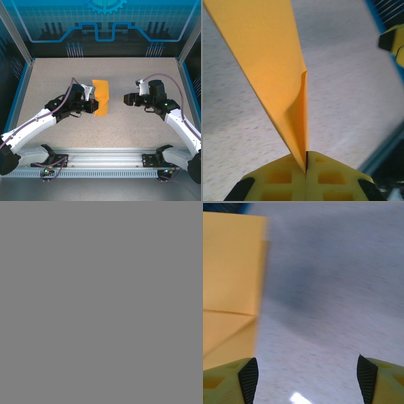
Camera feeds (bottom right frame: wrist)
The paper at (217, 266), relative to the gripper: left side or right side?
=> Left
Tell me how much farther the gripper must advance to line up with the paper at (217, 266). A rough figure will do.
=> ~0.10 m
